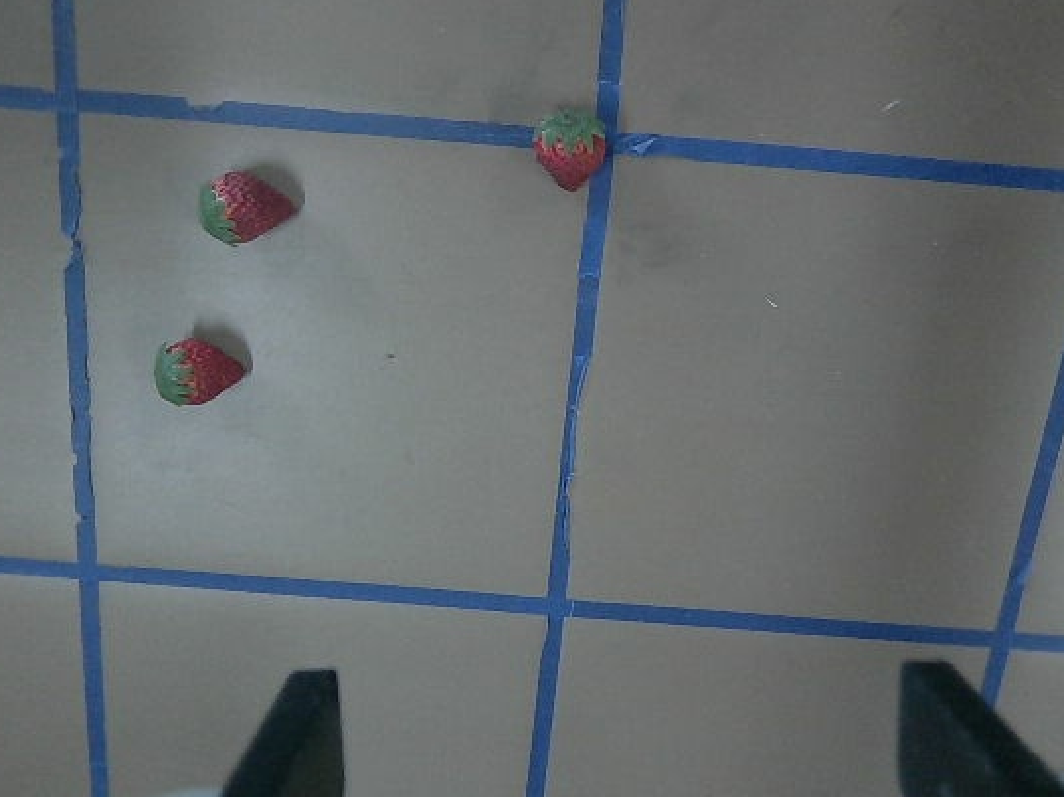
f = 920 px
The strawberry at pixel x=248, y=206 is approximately 3.5 centimetres in width.
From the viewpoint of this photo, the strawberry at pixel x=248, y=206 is 39.6 centimetres away.
